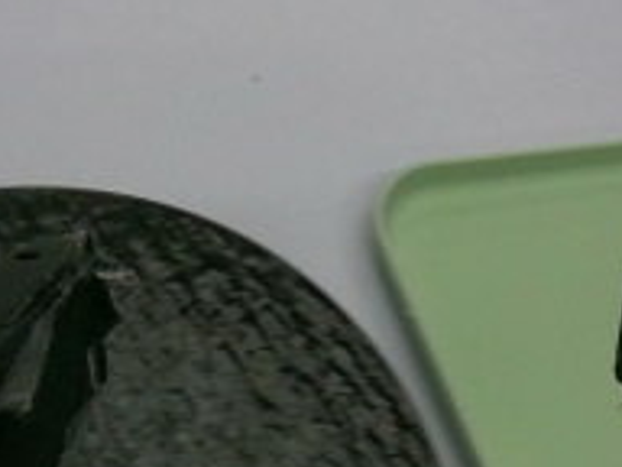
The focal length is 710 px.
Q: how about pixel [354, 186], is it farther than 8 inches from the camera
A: Yes.
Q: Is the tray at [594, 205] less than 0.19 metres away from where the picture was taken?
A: No.
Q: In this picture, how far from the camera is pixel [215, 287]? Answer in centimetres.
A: I'd estimate 21.4 centimetres.
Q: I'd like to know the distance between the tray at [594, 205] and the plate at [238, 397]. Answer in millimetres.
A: I'd say 179 millimetres.
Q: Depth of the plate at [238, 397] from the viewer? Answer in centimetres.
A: That's 20.0 centimetres.
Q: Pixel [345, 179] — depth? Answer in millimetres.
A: 277 millimetres, roughly.
